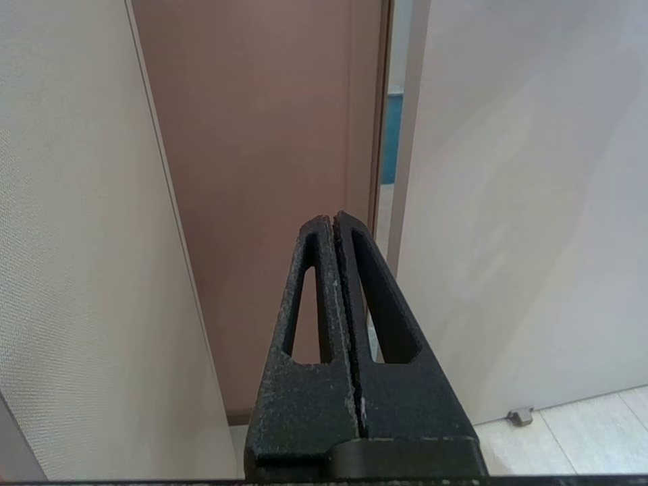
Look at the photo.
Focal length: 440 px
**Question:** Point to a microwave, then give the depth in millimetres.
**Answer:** not in the image

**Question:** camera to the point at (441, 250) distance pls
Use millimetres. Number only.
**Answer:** 670

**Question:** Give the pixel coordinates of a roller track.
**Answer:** not in view

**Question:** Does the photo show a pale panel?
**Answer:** yes

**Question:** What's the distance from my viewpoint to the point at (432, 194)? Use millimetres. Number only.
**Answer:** 614

